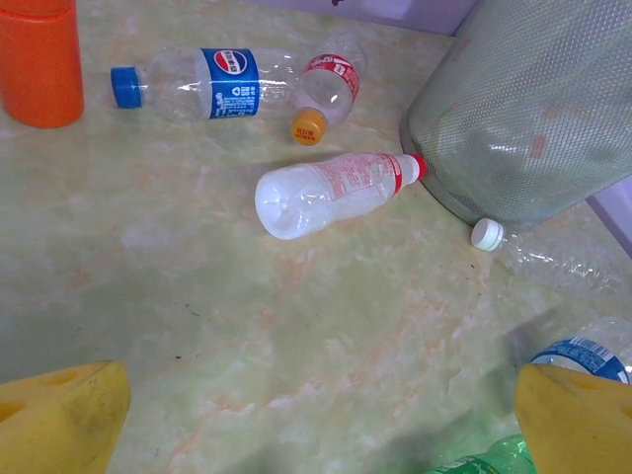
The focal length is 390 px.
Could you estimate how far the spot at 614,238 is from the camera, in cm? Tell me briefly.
Measured from the camera, the spot at 614,238 is 59.9 cm away.
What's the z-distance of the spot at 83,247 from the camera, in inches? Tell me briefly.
Along the camera's viewing axis, the spot at 83,247 is 10.0 in out.
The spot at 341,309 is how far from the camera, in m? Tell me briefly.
The spot at 341,309 sits 0.310 m from the camera.
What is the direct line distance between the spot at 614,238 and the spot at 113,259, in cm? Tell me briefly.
The straight-line distance between the spot at 614,238 and the spot at 113,259 is 69.2 cm.
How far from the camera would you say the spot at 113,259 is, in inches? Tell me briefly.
From the viewpoint of this photo, the spot at 113,259 is 10.1 in away.
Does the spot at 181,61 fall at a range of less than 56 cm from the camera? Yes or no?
yes
